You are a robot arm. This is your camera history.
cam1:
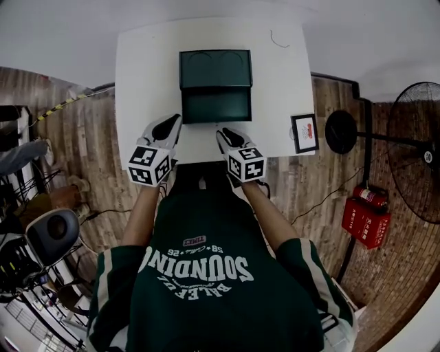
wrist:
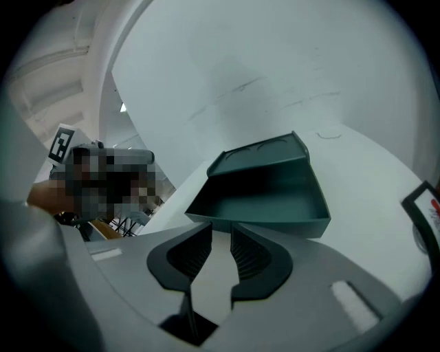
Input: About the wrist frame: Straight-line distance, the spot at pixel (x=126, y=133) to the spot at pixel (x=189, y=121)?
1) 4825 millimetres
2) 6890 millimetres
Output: 1
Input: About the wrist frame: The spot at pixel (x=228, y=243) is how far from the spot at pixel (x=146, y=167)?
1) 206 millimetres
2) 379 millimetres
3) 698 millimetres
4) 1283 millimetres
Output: 1
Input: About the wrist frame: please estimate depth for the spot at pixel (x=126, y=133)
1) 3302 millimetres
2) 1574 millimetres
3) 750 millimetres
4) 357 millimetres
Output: 1
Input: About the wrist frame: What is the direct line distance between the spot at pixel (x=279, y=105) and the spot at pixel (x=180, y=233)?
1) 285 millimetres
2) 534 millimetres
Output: 2
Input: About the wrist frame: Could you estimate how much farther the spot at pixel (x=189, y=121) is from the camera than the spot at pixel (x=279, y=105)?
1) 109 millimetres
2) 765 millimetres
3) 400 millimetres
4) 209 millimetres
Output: 4
